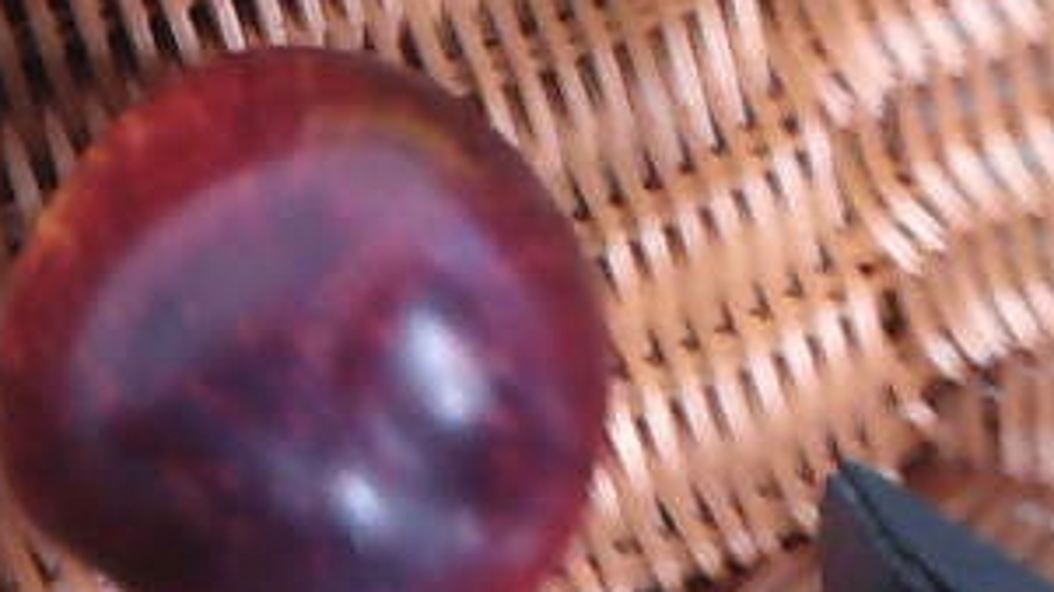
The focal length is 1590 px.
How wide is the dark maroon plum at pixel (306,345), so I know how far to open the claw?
About 5.8 centimeters.
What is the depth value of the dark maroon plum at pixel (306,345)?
I'd estimate 13.7 centimeters.
